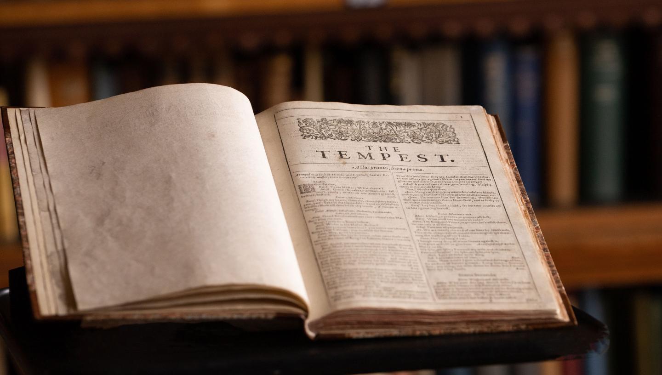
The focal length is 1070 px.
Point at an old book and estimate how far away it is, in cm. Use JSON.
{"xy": [604, 117], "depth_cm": 165.1}
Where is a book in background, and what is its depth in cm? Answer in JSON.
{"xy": [561, 120], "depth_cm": 164.3}
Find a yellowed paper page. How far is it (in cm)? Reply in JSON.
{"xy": [164, 195], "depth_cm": 91.2}
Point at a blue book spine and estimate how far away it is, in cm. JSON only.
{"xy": [527, 118], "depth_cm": 164.8}
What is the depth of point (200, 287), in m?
0.866
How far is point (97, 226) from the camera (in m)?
0.900
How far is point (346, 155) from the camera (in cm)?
99.8
